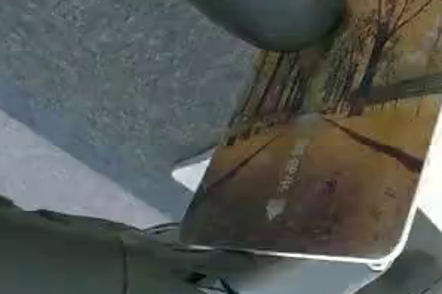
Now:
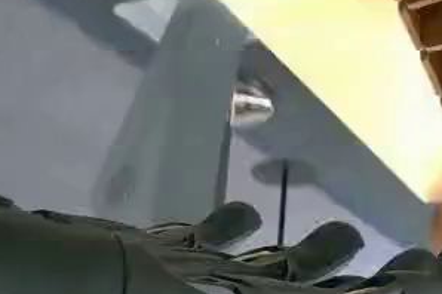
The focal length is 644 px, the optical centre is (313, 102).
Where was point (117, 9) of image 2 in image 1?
[175, 173]
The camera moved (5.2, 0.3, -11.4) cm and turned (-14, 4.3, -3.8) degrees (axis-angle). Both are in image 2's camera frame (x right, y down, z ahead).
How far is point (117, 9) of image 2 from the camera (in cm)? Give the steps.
In image 1: (175, 173)
Lens distortion: small
Corrected for the turn = (175, 173) rotated by (14, -4.3, 3.8) degrees = (123, 3)
Parallax in x = 123 − 117 = 6 px, too small to triangulate
Depth by eye ≈ 173.0 cm
